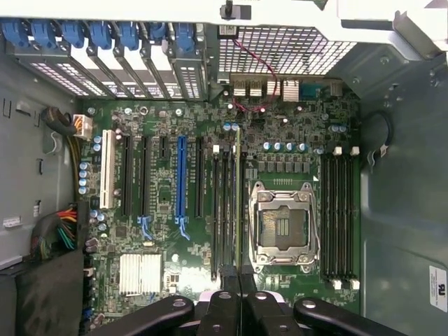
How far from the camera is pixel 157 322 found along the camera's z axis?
0.081m

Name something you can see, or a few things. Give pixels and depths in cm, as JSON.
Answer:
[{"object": "socket", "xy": [284, 228], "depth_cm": 31.1}]

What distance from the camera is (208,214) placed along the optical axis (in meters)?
0.312

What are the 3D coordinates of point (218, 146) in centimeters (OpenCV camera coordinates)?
(-0.6, -2.7, 29.9)

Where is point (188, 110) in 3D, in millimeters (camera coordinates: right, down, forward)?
(-40, -70, 318)

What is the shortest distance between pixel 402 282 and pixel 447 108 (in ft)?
0.508

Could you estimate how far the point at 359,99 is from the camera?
325 millimetres

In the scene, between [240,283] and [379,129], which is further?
[379,129]

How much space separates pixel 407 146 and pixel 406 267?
10.8cm

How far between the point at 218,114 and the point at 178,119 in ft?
0.151

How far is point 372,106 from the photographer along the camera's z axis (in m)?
0.293

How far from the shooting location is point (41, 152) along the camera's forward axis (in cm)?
25.4

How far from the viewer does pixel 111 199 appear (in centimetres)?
30.2

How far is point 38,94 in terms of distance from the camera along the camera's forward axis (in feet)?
0.806

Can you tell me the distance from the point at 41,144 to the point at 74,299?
0.498ft

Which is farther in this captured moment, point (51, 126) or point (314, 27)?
point (51, 126)

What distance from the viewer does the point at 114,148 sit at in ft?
1.020

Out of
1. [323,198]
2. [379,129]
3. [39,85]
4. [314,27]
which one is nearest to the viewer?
[314,27]
